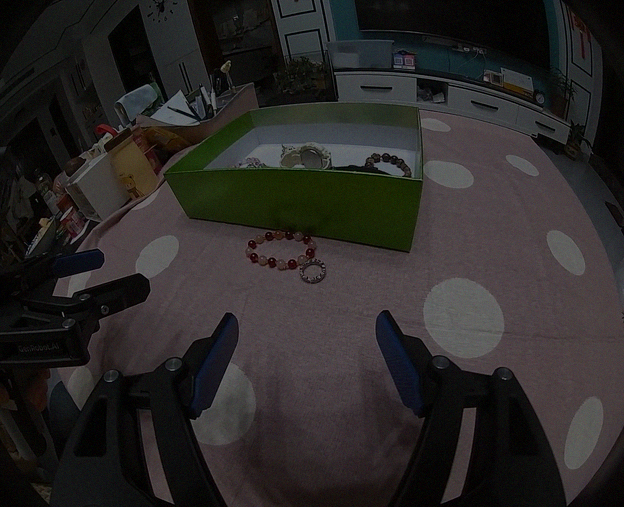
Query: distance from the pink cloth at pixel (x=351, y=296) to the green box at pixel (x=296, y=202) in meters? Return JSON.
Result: {"value_m": 0.090}
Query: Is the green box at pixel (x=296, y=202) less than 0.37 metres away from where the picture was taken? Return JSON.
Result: {"value": true}
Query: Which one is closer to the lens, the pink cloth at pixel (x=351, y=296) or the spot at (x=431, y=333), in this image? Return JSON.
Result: {"value": "spot at (x=431, y=333)"}
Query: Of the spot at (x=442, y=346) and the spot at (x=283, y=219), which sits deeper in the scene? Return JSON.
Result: {"value": "spot at (x=283, y=219)"}
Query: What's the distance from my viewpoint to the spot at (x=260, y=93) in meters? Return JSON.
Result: {"value_m": 2.972}
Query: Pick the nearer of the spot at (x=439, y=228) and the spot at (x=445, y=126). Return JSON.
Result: {"value": "spot at (x=439, y=228)"}
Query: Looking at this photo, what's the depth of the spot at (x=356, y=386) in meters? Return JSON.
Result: {"value_m": 0.136}
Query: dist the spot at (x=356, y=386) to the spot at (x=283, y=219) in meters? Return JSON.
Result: {"value_m": 0.157}
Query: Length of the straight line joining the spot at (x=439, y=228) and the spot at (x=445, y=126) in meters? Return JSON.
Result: {"value_m": 0.312}
